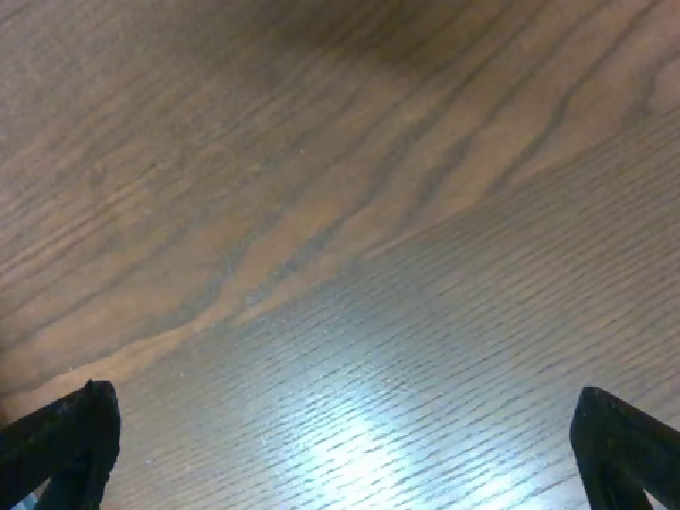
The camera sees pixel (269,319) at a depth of 236 mm.
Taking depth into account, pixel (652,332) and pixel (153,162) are 256 mm apart.
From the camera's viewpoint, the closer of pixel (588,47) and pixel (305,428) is pixel (588,47).
